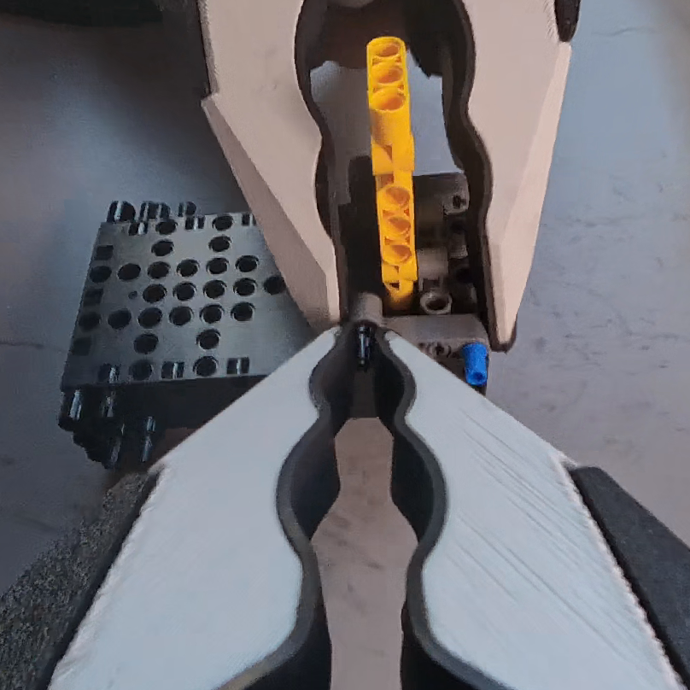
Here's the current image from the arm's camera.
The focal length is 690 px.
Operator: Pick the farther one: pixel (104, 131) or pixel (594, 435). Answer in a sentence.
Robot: It would be pixel (104, 131).
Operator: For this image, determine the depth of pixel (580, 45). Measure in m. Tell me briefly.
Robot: Close to 0.290 m.
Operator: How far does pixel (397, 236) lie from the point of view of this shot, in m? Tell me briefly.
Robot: Close to 0.149 m.
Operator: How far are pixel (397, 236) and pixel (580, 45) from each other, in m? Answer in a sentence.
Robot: I'd say 0.192 m.
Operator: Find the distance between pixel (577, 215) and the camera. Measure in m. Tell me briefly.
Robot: 0.245 m or so.
